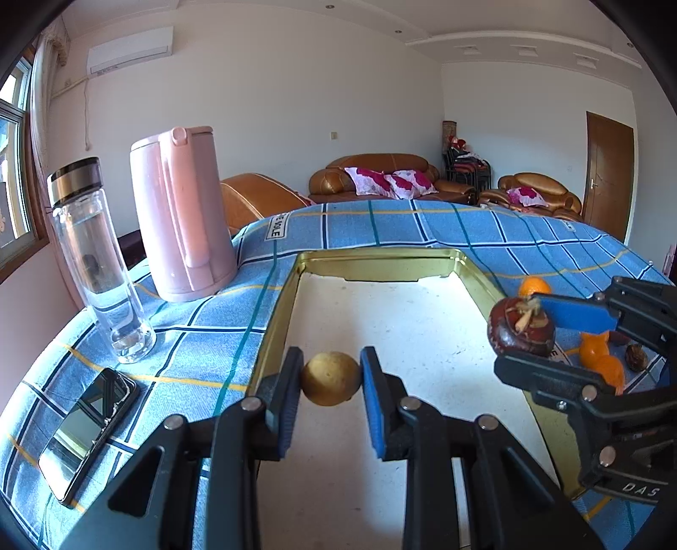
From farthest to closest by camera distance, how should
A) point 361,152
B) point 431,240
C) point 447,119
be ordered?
1. point 447,119
2. point 361,152
3. point 431,240

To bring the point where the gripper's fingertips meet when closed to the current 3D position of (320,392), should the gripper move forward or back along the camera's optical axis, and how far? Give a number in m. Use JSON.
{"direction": "back", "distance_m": 0.032}

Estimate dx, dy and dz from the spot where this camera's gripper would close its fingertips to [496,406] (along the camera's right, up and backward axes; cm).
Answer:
(12.2, -5.1, -1.7)

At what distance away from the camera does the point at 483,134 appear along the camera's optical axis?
3.12 m

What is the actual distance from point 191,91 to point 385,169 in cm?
227.1

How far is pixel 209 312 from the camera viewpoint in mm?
281

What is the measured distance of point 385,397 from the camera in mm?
82

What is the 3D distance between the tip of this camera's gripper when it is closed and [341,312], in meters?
0.13

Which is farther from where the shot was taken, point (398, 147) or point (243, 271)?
point (398, 147)

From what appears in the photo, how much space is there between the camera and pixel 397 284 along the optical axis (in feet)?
1.00

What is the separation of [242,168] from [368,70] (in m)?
2.10

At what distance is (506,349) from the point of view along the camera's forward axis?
0.09 meters

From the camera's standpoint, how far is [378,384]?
8.8 centimetres

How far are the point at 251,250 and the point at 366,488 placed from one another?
0.36 meters

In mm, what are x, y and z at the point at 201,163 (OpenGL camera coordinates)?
(-159, 153, -261)

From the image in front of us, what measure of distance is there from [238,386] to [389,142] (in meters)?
3.60

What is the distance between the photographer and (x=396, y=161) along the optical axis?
2880 millimetres

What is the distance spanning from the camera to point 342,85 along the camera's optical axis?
2.32 meters

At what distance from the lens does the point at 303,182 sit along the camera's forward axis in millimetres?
2591

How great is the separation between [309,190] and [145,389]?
8.923 ft

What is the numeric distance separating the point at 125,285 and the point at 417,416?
28.1 centimetres

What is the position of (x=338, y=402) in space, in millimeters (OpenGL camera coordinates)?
(3, -47, -100)

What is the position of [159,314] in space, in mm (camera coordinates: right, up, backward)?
(-230, -33, -291)

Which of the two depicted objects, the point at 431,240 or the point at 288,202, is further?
the point at 288,202

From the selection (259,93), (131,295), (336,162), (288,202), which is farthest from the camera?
(336,162)

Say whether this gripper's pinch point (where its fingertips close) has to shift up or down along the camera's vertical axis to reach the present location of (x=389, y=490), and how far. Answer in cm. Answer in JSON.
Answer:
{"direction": "down", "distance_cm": 8.0}

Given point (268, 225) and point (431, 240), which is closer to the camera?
point (431, 240)
